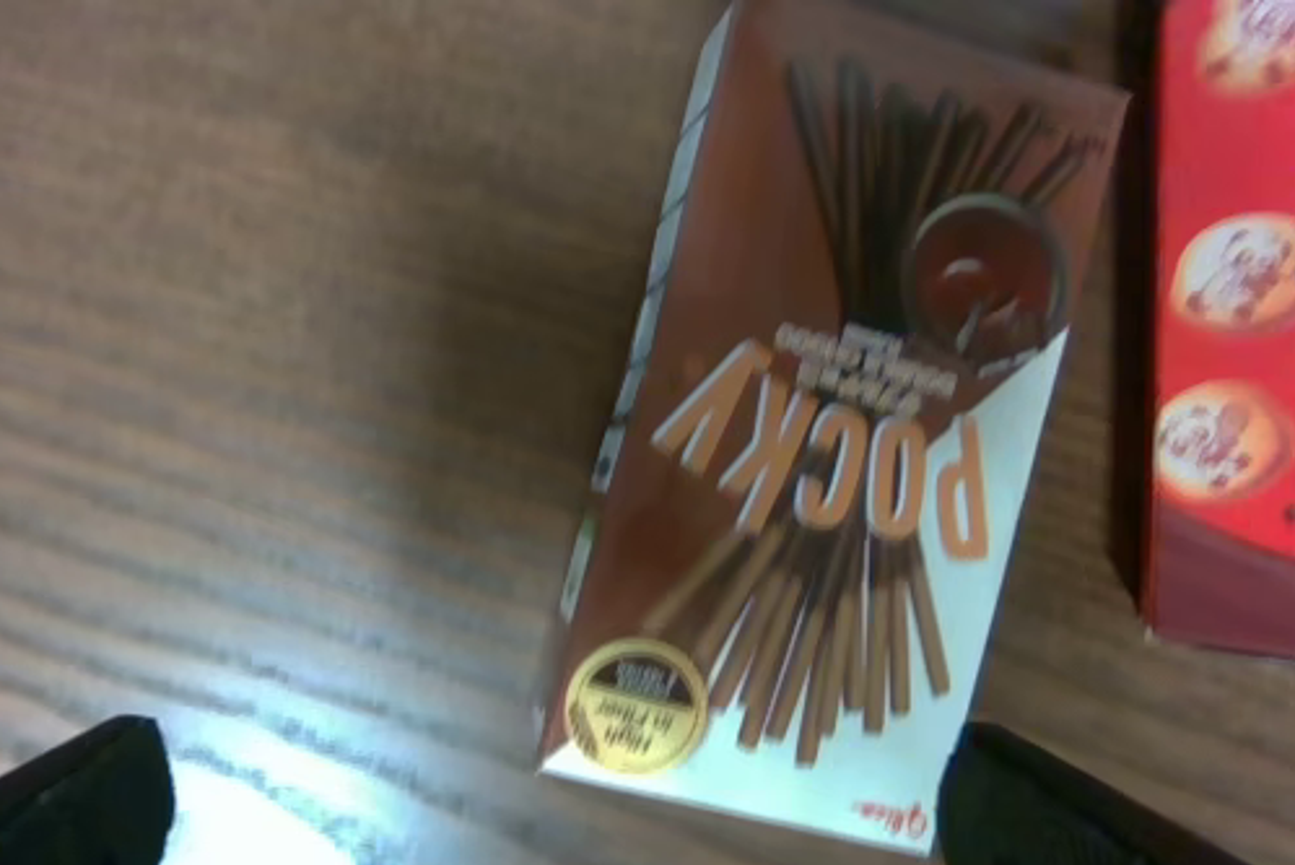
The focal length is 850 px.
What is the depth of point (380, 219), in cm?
17.4
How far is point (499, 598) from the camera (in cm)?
17.5
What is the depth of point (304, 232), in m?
0.173
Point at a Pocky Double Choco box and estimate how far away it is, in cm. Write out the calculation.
Pixel: (891, 170)
Opposite edges: (628, 373), (1026, 473)
Apparent size = √((1026 - 628)² + (473 - 373)²) = 410 px
Physical size ≈ 7.7 cm
Depth = focal length × physical size / apparent size = 850 × 7.7 / 410 = 16.0 cm
